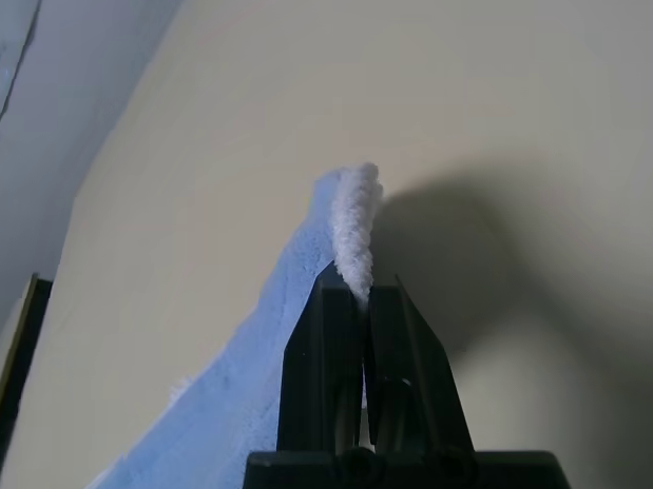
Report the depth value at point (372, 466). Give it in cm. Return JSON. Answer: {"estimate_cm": 6.0}
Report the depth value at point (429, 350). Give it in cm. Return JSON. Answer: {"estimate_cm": 9.1}
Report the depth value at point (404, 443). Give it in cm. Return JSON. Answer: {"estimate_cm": 8.6}
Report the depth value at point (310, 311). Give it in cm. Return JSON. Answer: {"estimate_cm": 10.4}
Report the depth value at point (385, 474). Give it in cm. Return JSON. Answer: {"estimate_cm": 6.0}
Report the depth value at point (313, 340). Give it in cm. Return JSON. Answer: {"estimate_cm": 9.4}
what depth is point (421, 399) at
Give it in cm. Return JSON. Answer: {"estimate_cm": 7.9}
